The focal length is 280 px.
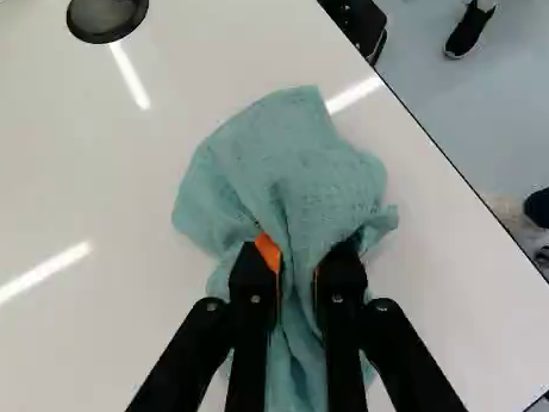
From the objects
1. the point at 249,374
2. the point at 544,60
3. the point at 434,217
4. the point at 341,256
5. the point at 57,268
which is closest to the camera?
the point at 249,374

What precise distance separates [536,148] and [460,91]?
1.147 feet

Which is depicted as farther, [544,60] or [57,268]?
[544,60]

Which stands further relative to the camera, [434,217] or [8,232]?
[8,232]

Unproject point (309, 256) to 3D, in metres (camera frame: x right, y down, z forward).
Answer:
(0.015, 0.022, 0.125)

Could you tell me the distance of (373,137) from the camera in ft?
0.810

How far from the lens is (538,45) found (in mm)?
1041

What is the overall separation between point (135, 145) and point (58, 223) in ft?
0.306

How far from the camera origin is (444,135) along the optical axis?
103.1 centimetres

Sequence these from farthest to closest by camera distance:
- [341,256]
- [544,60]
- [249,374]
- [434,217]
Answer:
[544,60]
[434,217]
[341,256]
[249,374]

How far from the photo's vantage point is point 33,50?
0.985 ft

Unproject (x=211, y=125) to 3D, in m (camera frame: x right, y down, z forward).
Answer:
(-0.059, -0.075, 0.266)

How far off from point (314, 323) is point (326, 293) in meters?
0.017

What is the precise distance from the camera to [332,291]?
125 mm

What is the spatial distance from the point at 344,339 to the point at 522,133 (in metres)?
1.309

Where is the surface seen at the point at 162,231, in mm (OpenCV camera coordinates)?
(-95, 21, 253)

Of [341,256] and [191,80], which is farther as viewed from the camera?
[191,80]

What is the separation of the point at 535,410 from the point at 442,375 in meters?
1.196

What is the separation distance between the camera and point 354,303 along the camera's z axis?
0.126m

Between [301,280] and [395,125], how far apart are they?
0.615 ft

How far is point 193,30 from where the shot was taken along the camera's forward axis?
0.940 feet

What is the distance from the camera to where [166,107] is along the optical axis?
0.274m

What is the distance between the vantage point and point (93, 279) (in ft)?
0.826
